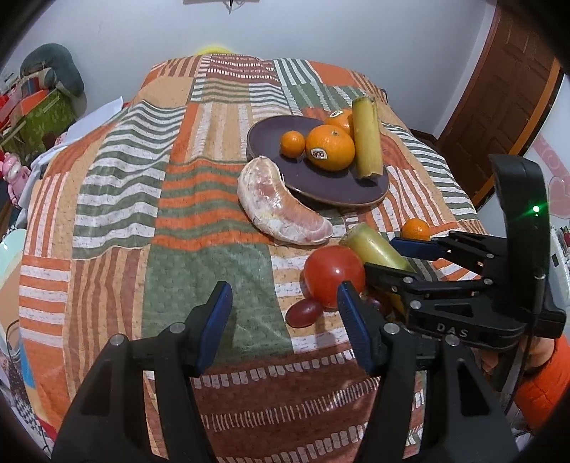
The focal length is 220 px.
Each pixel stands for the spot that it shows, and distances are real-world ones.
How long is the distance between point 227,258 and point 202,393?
0.110m

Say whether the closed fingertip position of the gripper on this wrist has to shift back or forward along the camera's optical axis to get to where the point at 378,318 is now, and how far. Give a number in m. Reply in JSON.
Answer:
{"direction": "back", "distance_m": 0.048}

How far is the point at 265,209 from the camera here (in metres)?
0.195

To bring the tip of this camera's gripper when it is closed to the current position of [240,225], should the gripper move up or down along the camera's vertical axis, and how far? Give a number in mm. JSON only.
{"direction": "up", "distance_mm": 39}

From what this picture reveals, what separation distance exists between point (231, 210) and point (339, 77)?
516 millimetres

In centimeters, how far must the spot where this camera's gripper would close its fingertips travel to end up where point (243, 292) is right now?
4.8

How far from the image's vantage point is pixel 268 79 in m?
0.427

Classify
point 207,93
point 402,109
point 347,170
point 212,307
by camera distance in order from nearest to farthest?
point 212,307 < point 347,170 < point 207,93 < point 402,109

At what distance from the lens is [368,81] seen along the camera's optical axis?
20.43 inches

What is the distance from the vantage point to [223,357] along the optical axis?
5.12 inches

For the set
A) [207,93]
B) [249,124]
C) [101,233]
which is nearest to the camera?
[101,233]

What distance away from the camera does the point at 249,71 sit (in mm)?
432

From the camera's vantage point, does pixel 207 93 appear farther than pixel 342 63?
No

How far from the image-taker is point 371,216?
0.774 ft

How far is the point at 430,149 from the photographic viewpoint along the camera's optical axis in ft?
1.279

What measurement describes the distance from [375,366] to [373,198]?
8.16 inches

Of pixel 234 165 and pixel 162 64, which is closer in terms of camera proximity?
pixel 234 165

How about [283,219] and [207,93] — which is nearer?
[283,219]

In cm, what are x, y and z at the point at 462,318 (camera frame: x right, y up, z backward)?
(9.6, -4.8, -8.3)

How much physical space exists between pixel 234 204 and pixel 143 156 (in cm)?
14.8

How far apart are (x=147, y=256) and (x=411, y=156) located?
1.424ft

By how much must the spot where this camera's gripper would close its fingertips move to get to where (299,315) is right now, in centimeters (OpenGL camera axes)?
(1.0, -2.6, -1.8)

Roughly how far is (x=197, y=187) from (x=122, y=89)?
4.552ft

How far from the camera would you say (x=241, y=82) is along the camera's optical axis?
40.0 centimetres

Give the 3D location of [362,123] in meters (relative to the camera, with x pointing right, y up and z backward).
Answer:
(0.095, 0.132, -0.237)

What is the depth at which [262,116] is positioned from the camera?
13.22 inches

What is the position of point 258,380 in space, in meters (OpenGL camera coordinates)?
(-0.019, -0.102, -0.121)
